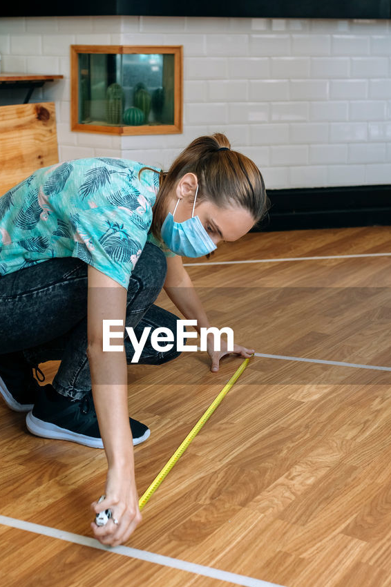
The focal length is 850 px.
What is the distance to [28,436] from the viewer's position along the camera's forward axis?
1988 millimetres

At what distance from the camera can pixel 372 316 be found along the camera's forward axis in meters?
2.98

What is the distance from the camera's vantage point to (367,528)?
1.61m

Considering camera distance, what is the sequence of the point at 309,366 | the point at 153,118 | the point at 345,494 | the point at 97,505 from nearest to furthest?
the point at 97,505 < the point at 345,494 < the point at 309,366 < the point at 153,118

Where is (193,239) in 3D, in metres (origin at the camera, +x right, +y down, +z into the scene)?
(0.00, -0.10, 1.64)

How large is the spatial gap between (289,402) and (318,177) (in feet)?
8.25

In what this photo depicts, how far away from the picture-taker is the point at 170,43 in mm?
4026

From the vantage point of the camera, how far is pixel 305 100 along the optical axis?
444cm

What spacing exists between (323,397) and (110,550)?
92 centimetres

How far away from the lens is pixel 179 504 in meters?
1.68

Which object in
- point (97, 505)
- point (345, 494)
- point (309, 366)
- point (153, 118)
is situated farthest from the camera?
point (153, 118)

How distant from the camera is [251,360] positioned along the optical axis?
8.28 ft

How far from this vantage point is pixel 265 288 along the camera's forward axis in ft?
10.8

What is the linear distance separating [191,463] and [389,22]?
3.36 meters

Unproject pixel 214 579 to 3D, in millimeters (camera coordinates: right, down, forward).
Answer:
(33, 485, 1427)

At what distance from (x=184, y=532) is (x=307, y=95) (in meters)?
3.26

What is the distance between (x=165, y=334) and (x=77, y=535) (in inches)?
33.7

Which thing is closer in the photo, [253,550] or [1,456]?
[253,550]

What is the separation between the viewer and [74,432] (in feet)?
6.38

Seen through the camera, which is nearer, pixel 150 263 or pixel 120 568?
pixel 120 568

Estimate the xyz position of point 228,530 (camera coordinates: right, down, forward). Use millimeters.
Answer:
(62, 446, 1588)

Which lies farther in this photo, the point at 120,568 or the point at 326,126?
the point at 326,126

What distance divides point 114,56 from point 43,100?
0.47 metres
